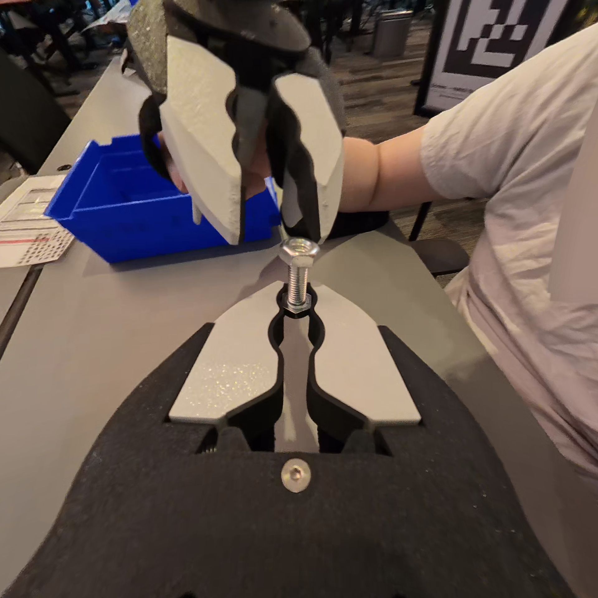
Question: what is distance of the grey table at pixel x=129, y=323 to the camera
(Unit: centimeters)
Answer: 33.6 cm.

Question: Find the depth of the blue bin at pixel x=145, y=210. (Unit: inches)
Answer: 13.0 in.

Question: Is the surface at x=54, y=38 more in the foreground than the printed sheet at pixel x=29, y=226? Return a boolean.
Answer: False

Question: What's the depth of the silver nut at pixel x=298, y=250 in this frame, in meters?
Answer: 0.091 m.

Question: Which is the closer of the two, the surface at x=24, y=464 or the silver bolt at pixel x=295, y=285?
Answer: The silver bolt at pixel x=295, y=285.

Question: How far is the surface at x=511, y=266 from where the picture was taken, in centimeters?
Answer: 28.1 cm.

